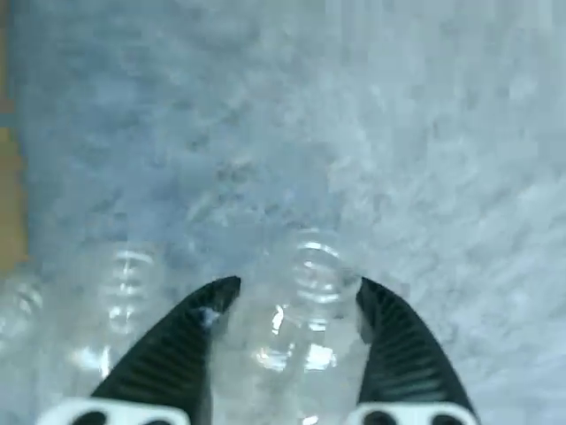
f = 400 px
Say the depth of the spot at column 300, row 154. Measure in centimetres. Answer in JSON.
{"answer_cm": 11.7}
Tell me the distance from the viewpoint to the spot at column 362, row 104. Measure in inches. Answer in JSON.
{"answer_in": 4.4}
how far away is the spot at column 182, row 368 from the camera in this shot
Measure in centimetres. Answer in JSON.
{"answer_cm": 8.6}
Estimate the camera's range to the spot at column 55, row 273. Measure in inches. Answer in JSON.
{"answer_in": 5.2}
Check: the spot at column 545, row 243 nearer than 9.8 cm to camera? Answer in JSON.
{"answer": false}
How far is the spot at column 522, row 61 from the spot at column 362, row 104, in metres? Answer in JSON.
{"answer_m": 0.044}
